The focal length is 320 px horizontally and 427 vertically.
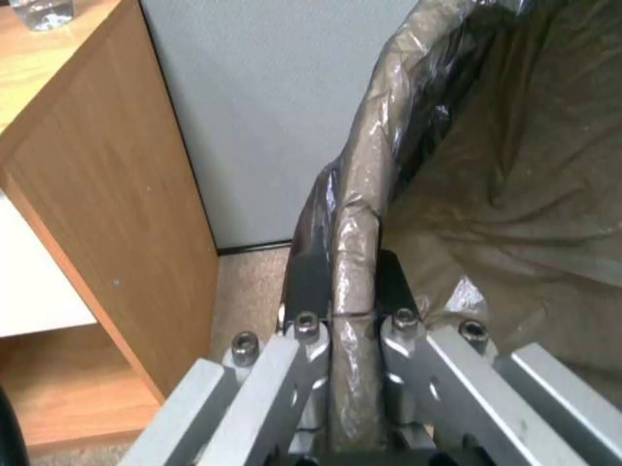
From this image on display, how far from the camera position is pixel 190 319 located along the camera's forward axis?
21.89 inches

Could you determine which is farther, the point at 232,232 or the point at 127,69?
the point at 232,232

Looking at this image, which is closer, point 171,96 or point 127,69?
point 127,69

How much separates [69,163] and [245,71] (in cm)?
28.9

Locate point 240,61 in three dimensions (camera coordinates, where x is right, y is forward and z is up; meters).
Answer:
(-0.111, 0.503, 0.210)

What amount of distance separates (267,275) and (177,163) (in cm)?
26.6

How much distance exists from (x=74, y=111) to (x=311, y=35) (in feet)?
1.054

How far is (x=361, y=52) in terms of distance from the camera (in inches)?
19.42

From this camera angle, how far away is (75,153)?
0.306 meters

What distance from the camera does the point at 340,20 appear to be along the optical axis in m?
0.466

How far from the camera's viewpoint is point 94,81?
34.0 centimetres

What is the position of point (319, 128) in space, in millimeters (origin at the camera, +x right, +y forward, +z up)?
(17, 568, 145)

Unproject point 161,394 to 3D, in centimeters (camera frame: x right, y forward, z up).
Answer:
(-20.6, 43.9, -16.6)

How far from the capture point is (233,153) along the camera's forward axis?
606 mm

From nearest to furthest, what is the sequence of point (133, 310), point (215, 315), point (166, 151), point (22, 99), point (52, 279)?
point (22, 99)
point (52, 279)
point (133, 310)
point (166, 151)
point (215, 315)

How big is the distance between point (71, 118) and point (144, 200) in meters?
0.139

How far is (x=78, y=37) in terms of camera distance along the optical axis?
330mm

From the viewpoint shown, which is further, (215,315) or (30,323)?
(215,315)

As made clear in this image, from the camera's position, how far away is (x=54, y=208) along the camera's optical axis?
0.278m

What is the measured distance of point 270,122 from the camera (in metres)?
0.564

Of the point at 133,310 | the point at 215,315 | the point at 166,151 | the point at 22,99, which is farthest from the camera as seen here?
the point at 215,315

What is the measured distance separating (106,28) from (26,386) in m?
0.486

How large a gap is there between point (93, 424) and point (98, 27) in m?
0.442
